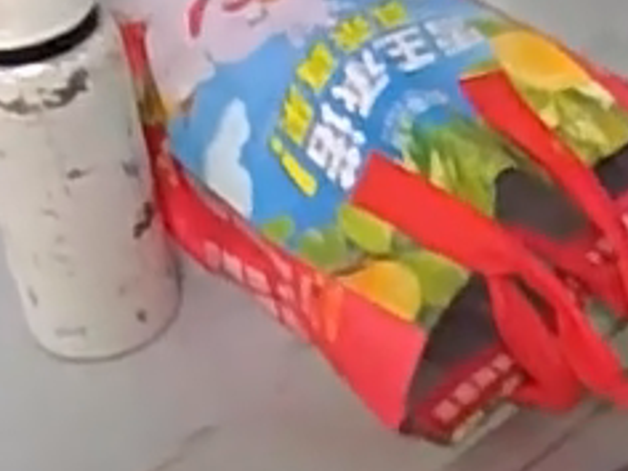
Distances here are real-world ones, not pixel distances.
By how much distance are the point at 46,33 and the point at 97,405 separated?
7.40 inches

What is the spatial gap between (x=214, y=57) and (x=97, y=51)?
0.074 m

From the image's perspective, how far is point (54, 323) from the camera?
72.1 centimetres

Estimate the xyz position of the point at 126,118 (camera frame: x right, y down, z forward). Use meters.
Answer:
(-0.083, -0.052, 0.659)

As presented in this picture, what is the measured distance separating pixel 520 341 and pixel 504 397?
0.094 feet

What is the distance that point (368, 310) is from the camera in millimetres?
625

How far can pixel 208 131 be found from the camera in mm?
691

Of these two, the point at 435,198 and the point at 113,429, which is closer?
the point at 435,198

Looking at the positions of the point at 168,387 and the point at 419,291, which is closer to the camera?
the point at 419,291

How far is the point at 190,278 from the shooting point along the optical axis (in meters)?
0.761

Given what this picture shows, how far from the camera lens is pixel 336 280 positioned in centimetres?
62.8

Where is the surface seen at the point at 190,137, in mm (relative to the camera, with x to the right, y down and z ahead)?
(-58, -46, 700)

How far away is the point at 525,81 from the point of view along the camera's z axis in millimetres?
649

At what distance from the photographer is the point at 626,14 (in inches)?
31.04

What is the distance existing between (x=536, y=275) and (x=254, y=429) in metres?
0.169

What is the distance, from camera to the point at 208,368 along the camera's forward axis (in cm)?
72.2

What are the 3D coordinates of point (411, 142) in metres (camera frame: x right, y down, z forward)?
(0.040, -0.038, 0.608)

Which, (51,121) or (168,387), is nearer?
(51,121)

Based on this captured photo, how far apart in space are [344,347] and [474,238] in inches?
3.07

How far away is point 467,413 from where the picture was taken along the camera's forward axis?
2.155ft

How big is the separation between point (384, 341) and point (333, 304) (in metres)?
0.030
